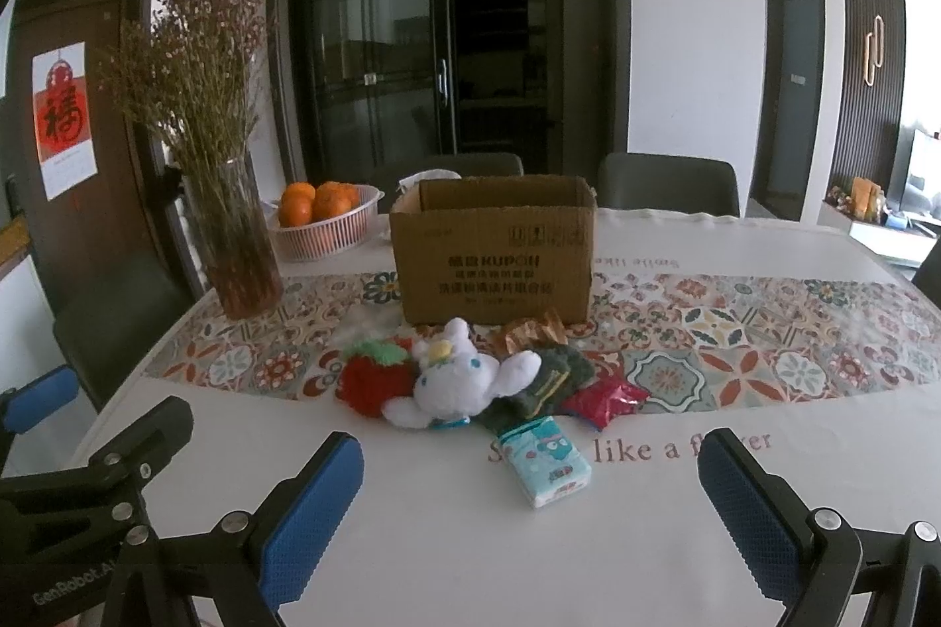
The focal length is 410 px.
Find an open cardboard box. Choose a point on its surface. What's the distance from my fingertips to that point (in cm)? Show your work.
Where the fingertips would meet: at (533, 427), depth ≈ 12.9 cm
Open cardboard box: at (494, 250), depth ≈ 44.9 cm
Ahead = object depth - fingertip depth = 44.9 - 12.9 = 32.0 cm
Right of the fingertips ≈ -4.0 cm
Down from the fingertips ≈ -10.8 cm
Distance = √(ahead² + right² + down²) = √(32.0² + (-4.0)² + (-10.8)²) = 34.0 cm
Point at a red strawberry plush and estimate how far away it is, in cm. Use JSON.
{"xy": [372, 383], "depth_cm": 36.0}
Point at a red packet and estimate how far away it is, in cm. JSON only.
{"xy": [604, 399], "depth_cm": 36.8}
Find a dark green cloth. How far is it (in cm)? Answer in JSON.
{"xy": [551, 380], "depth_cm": 38.5}
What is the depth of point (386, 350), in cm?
36.5
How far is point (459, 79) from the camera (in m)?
1.587
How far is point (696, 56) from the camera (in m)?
1.304
